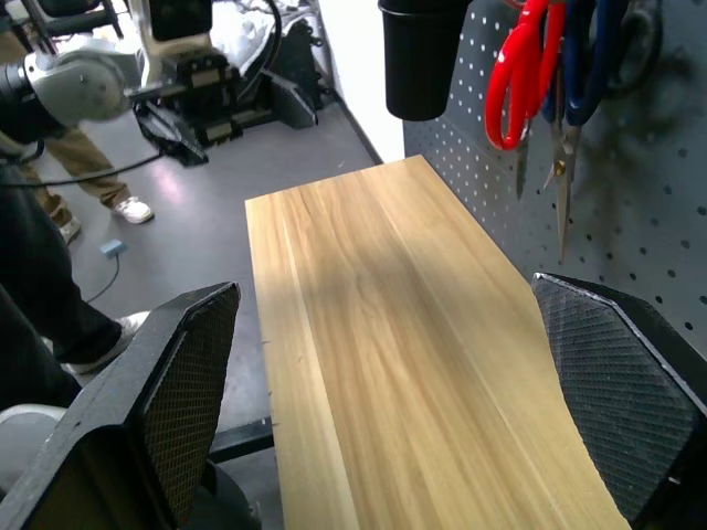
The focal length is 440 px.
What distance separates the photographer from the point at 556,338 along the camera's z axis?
94 mm

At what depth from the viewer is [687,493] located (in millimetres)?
62

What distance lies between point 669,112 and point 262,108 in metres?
0.253

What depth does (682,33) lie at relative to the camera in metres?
0.211

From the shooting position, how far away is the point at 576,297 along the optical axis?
0.085 meters

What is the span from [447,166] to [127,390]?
0.589 meters

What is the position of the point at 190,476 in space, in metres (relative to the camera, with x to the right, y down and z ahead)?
(-0.026, 0.036, 0.072)

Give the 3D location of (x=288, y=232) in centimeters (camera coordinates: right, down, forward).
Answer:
(-7.8, -4.3, 59.4)

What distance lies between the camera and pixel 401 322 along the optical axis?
447 mm

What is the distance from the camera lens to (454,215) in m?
0.567

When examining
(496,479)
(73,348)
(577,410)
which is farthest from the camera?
(73,348)

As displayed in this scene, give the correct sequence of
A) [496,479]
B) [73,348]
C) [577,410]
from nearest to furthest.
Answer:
[577,410] < [496,479] < [73,348]

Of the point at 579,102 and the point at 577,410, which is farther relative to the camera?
the point at 579,102

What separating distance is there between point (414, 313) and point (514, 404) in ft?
0.437

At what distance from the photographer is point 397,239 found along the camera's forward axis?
1.804 ft

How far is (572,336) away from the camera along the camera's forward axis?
0.087 m

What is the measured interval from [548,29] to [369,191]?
1.367 ft

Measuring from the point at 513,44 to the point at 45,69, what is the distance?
34.0cm

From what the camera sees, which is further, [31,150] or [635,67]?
[31,150]

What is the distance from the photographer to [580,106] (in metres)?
0.258

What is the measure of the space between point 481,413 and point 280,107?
0.292 m

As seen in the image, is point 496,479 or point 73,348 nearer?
point 496,479

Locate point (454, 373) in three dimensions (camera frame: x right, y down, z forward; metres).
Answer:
(0.098, 0.100, 0.394)
